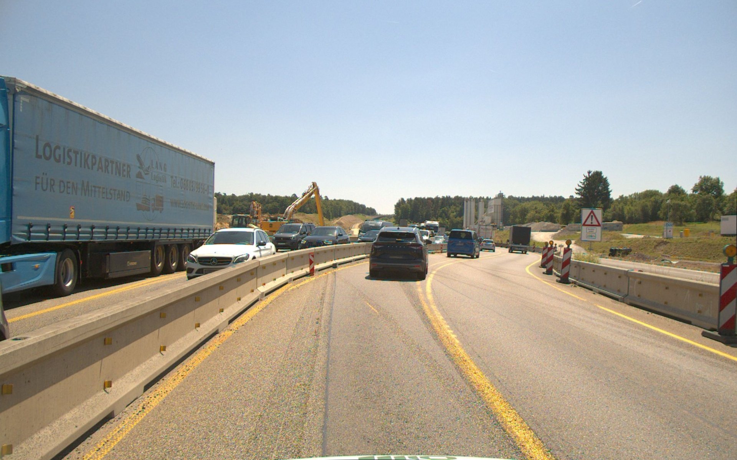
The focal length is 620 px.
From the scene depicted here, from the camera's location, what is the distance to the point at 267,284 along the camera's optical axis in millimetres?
13802

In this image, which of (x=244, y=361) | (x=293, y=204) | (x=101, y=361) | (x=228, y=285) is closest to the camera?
(x=101, y=361)

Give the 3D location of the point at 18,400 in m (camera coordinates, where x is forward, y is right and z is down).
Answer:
(3.55, -2.04, 0.95)

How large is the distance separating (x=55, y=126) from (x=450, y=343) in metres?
9.34

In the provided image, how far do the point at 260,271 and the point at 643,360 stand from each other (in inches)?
321

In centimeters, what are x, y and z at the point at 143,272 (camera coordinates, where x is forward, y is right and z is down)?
(1777, -663, 127)

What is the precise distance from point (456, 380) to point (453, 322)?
163 inches

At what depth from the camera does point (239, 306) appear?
1067 cm

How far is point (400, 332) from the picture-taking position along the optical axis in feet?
30.5

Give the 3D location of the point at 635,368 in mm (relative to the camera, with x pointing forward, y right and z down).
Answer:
(7302, 3074, 1600)

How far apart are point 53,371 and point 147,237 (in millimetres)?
14472

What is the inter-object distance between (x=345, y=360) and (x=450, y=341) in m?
2.07

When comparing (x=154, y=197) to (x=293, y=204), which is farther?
(x=293, y=204)

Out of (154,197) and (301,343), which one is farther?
(154,197)

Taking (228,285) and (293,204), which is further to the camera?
(293,204)

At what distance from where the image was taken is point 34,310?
11.2m

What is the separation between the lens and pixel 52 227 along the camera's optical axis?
12.6m

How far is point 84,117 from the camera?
1403cm

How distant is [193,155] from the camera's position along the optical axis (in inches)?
868

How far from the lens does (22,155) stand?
11590 millimetres

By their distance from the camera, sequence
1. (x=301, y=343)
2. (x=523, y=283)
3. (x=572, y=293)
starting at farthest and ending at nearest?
(x=523, y=283) → (x=572, y=293) → (x=301, y=343)

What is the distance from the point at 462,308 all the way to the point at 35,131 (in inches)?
354

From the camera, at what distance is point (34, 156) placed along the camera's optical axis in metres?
12.0
